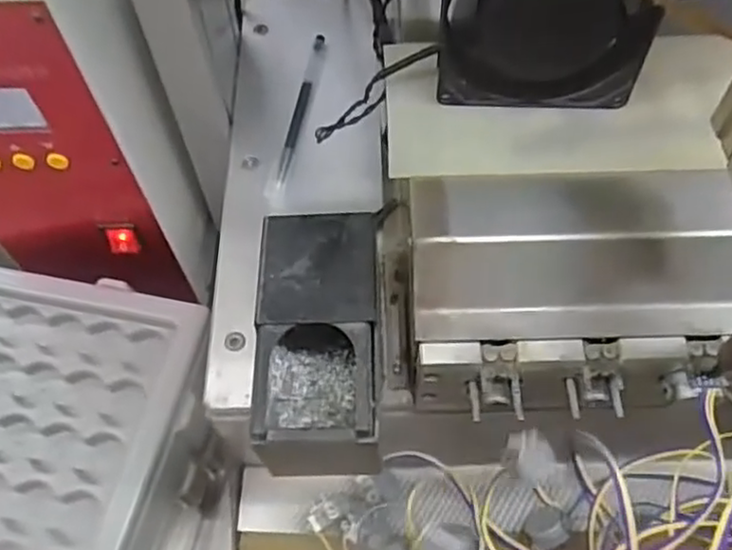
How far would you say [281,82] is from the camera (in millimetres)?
465

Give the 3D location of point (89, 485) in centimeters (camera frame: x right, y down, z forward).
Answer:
(-16.4, 12.5, 40.4)

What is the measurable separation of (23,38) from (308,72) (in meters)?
0.197

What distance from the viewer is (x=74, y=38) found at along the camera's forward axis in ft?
1.060

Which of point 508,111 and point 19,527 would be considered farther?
point 19,527

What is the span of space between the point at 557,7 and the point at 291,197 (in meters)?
0.191

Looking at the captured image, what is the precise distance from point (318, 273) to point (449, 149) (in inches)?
3.36

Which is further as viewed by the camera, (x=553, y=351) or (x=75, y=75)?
(x=75, y=75)

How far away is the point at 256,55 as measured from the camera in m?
0.488

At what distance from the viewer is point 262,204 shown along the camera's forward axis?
0.415 m

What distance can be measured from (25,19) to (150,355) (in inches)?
8.74

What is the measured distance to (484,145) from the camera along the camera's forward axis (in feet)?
1.064

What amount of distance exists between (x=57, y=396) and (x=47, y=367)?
23 mm

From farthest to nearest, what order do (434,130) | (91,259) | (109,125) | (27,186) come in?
(91,259) > (27,186) > (109,125) > (434,130)

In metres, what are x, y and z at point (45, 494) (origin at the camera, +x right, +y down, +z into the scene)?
(-0.195, 0.134, 0.414)

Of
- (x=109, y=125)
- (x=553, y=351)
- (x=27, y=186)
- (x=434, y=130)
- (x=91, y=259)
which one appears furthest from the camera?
(x=91, y=259)

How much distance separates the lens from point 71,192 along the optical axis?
1.360ft

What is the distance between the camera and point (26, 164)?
0.391 m

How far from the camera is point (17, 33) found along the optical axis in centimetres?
31.7

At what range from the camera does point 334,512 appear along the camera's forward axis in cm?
40.6

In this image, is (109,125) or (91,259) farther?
(91,259)

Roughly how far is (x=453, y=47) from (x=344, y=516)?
274 mm

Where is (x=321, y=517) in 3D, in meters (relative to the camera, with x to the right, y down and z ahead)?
(-0.026, 0.145, 0.408)
